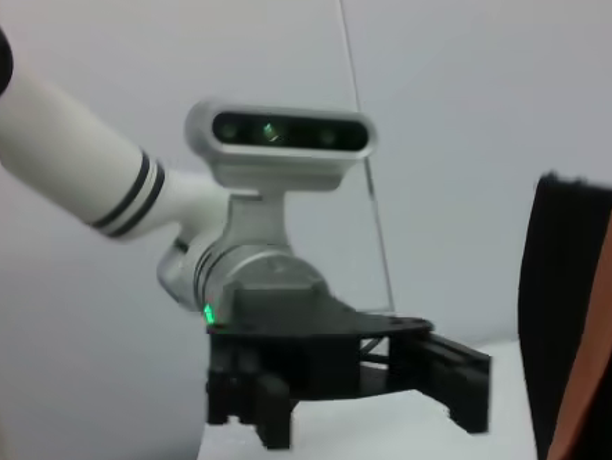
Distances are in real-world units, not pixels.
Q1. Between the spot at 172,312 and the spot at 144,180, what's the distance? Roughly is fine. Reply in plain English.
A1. They're about 305 mm apart.

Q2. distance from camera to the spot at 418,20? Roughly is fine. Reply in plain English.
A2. Close to 799 mm.

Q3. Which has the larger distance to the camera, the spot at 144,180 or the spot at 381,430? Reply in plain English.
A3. The spot at 381,430.

